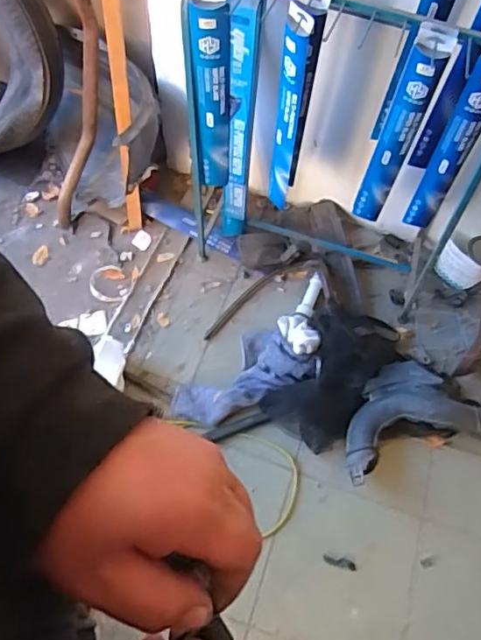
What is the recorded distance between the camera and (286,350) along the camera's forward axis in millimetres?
1456

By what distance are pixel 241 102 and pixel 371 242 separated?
28.57 inches

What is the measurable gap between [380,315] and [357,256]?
0.17 m

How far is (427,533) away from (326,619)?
0.921 ft

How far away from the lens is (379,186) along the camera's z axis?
3.985 ft

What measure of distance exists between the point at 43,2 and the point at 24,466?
5.071 ft

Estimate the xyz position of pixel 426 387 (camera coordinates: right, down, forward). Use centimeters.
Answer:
(44.2, 14.5, 139.4)

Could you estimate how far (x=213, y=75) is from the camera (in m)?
1.02

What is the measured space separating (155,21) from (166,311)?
0.74m

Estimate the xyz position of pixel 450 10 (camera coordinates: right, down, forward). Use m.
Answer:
(0.383, -0.559, 0.923)

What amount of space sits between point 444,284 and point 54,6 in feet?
4.38

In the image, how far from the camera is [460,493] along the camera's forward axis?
1417 mm

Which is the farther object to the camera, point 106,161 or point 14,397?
point 106,161

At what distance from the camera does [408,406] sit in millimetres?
1390

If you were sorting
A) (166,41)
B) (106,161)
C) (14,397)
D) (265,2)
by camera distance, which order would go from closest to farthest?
(14,397)
(265,2)
(166,41)
(106,161)

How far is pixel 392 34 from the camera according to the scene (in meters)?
1.11

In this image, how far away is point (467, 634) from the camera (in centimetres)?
131.5

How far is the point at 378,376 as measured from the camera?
1.46m

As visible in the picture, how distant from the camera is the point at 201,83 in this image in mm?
1043

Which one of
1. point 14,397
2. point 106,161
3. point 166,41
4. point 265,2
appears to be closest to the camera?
point 14,397

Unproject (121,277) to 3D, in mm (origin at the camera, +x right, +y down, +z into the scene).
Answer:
(-322, -130, 1606)

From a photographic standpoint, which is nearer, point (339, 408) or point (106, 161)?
point (339, 408)
